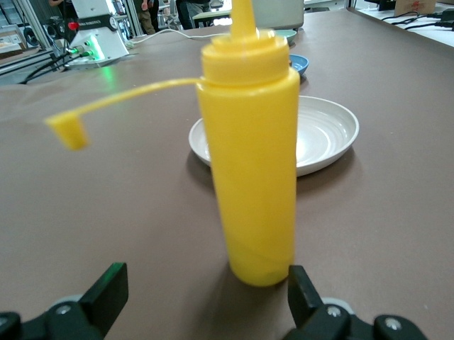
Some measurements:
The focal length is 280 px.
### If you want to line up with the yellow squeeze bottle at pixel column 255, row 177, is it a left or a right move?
Easy: right.

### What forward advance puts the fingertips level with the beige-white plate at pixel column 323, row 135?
Close to 17.4 cm.

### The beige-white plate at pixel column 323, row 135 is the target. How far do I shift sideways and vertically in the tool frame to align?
To center the beige-white plate at pixel column 323, row 135 on the tool axis, the gripper moves 12.6 cm to the right and 8.3 cm up.

